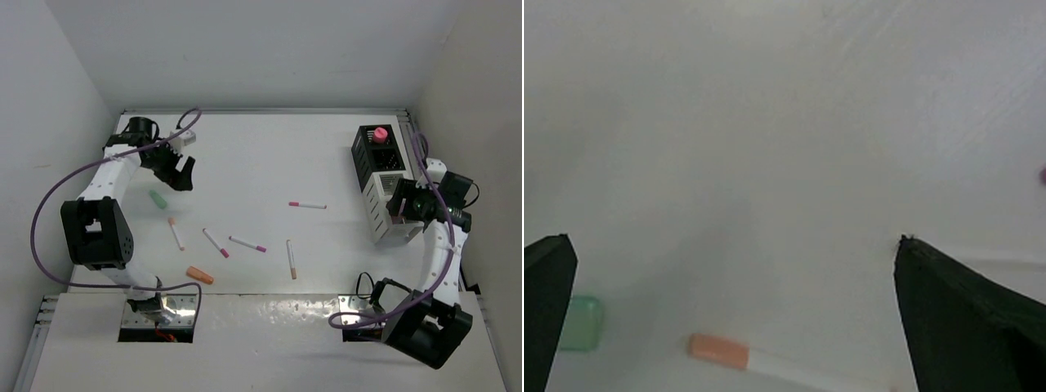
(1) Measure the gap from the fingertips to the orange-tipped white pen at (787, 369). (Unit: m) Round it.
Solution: About 0.18 metres
